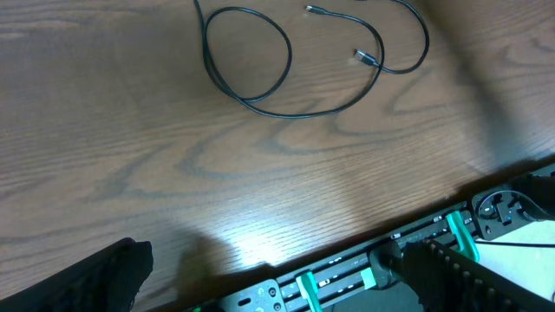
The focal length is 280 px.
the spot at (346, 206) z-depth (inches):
15.7
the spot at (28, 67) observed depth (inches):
13.5
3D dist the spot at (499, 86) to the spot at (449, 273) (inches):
20.7
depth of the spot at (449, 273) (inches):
2.9
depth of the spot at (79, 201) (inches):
13.3
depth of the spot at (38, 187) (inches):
13.1
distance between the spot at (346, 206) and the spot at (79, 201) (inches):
13.5
